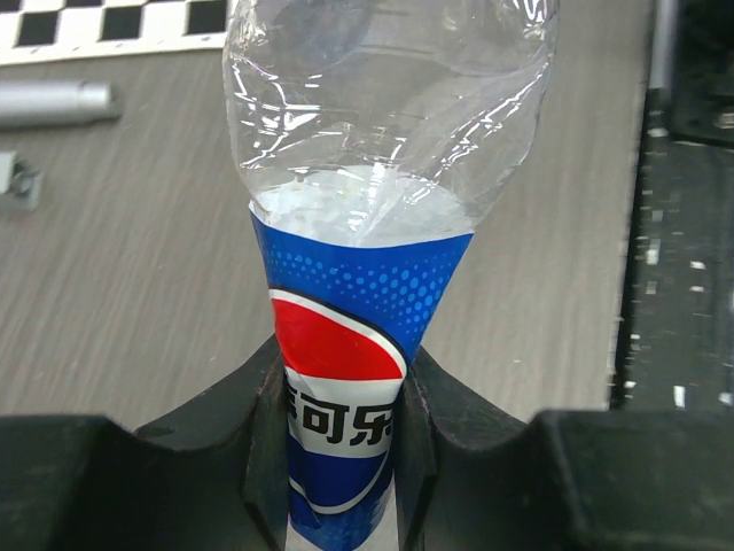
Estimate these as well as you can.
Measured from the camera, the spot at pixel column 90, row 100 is 36.2 centimetres away.
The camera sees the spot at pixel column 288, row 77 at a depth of 9.4 centimetres.
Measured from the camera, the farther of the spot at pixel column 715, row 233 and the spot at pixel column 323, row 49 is the spot at pixel column 715, row 233.
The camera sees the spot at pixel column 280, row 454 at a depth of 10.3 centimetres.
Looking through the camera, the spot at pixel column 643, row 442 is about 3.4 centimetres away.
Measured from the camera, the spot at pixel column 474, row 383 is 31.7 centimetres away.
